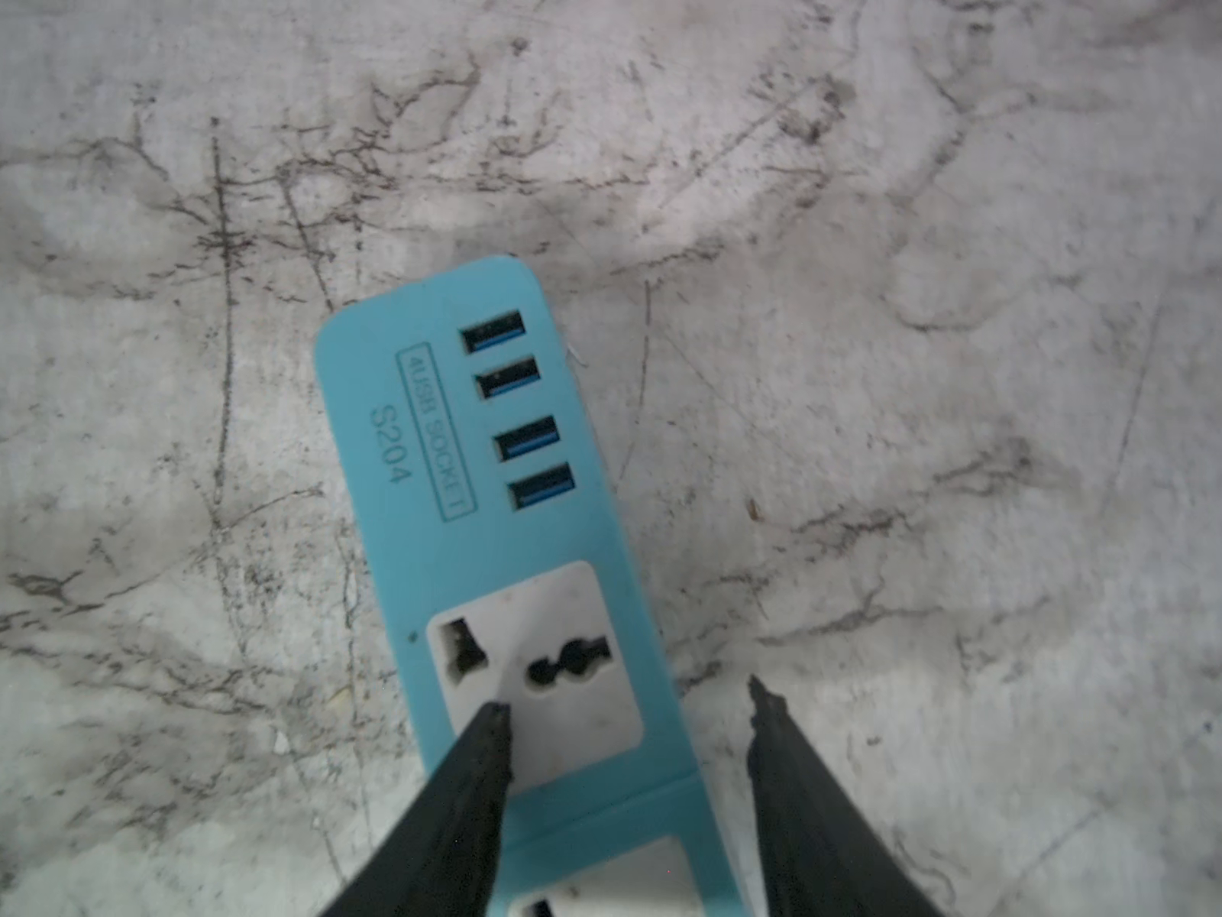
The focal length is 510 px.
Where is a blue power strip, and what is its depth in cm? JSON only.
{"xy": [467, 450], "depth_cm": 9.6}
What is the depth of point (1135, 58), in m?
0.150
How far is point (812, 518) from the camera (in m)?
0.131
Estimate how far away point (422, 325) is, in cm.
9.9
